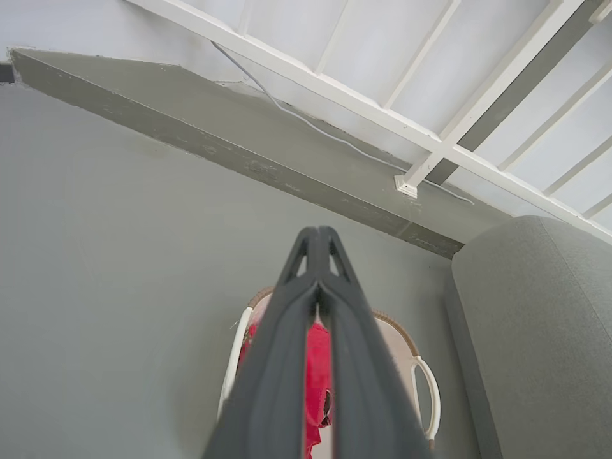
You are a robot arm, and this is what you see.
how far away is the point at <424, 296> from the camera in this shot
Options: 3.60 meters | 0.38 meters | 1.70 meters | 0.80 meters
0.80 meters
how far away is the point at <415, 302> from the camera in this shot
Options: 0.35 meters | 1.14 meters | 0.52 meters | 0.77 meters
0.77 meters
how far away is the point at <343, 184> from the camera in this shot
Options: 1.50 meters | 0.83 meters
0.83 meters
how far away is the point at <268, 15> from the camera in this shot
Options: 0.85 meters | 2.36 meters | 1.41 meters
0.85 meters
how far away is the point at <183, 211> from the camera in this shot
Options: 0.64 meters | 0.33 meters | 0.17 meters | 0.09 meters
0.64 meters
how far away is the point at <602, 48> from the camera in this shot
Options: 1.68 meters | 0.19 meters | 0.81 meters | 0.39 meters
0.81 meters
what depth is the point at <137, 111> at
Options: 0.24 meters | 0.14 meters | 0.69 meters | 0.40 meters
0.69 meters
